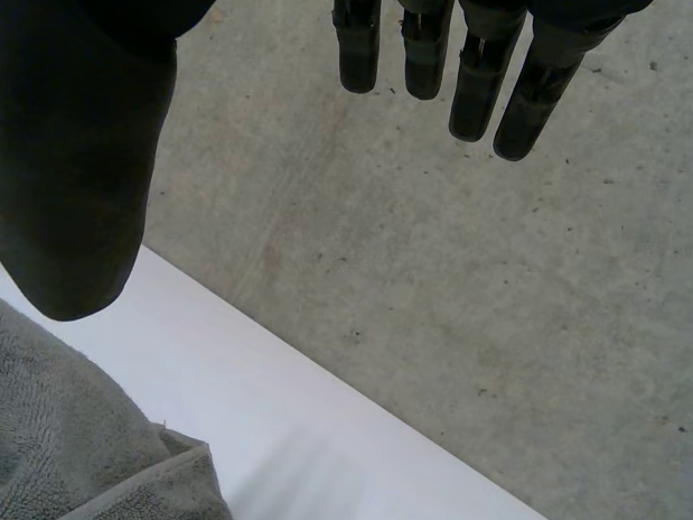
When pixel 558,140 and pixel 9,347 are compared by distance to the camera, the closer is pixel 9,347.
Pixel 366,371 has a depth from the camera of 69.4 centimeters.
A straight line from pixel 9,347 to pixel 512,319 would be 57.3 centimeters long.
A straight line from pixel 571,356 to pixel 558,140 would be 29.7 centimeters long.
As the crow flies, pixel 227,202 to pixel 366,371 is 35.9 centimeters.
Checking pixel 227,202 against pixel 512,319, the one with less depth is pixel 512,319.
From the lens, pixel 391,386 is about 68.5 centimeters away.
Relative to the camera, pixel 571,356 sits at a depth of 61.2 centimeters.
